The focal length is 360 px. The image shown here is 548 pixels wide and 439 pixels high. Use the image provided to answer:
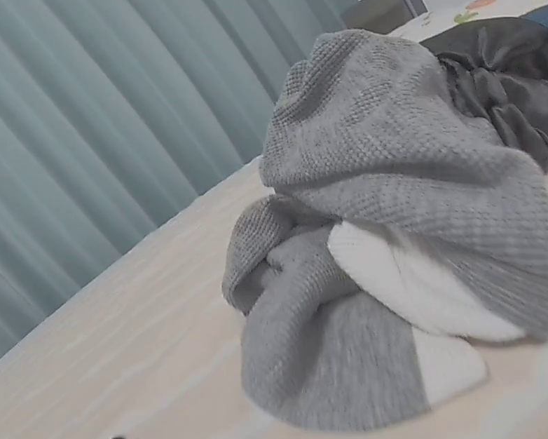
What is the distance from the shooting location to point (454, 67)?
0.801ft

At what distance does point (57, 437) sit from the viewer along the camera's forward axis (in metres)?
0.25

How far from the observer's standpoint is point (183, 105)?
51.67 inches

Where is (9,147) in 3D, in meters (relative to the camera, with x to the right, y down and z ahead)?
(-0.944, -0.327, 1.171)

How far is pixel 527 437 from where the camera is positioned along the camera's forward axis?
0.297ft

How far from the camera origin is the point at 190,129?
1.33 m

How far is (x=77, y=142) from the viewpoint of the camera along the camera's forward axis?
123.3 centimetres

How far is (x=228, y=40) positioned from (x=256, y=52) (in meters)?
0.11

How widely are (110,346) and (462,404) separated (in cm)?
38.1

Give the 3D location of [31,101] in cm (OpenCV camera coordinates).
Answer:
(-83.9, -48.0, 117.1)

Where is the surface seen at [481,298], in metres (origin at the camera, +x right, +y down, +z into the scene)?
(0.080, 0.026, 0.129)

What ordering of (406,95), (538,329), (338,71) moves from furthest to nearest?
1. (338,71)
2. (406,95)
3. (538,329)

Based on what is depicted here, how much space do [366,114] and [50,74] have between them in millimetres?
1384

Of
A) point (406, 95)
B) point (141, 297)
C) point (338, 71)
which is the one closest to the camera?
point (406, 95)

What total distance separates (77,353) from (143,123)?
101.2cm

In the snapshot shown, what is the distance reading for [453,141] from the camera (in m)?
0.14

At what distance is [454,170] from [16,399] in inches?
25.59

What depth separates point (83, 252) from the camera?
4.183ft

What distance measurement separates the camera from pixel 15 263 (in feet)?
4.00

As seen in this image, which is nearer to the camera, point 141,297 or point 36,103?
point 141,297

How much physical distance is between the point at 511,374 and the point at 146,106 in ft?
4.47

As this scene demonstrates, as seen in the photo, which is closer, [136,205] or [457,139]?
[457,139]

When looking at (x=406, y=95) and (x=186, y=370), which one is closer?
(x=406, y=95)
